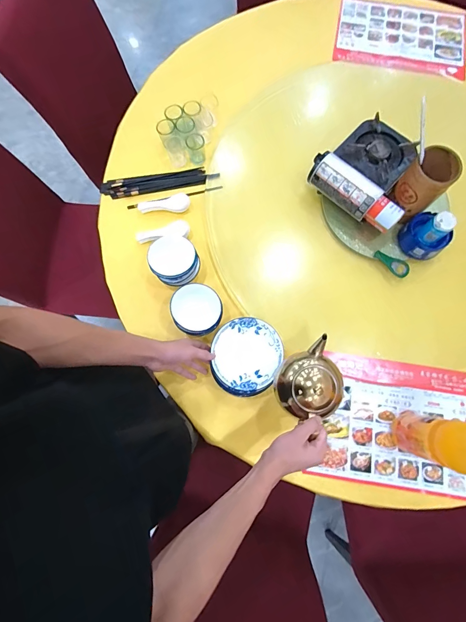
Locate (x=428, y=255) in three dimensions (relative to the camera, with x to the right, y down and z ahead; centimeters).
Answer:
(49.3, -14.0, 77.5)

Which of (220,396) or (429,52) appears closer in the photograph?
(220,396)

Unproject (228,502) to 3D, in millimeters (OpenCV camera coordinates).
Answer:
(-6, 297, 483)

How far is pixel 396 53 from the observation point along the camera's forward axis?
104.7cm

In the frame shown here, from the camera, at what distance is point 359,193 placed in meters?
0.75

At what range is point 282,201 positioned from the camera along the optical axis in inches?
34.09

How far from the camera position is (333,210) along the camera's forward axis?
84.7cm

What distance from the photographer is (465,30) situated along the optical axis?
1.06 meters

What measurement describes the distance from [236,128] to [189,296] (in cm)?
54.4

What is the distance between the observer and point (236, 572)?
68.2 centimetres

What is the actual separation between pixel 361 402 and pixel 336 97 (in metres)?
0.88

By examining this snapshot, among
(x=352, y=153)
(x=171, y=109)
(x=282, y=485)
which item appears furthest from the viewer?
(x=282, y=485)

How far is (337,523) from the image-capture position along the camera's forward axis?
53.57 inches

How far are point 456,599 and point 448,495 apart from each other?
33.2 cm

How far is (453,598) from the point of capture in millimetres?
770

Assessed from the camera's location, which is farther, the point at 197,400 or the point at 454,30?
the point at 454,30

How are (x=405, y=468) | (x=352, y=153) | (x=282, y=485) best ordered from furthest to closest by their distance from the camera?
(x=282, y=485)
(x=352, y=153)
(x=405, y=468)

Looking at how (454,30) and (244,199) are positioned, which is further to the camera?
(454,30)

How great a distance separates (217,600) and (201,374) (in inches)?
17.11

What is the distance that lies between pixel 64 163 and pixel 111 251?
1385 millimetres

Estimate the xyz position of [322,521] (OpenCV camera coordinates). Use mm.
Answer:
(386, 907, 1333)

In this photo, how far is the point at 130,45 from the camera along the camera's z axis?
2.10m

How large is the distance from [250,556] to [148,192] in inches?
38.08
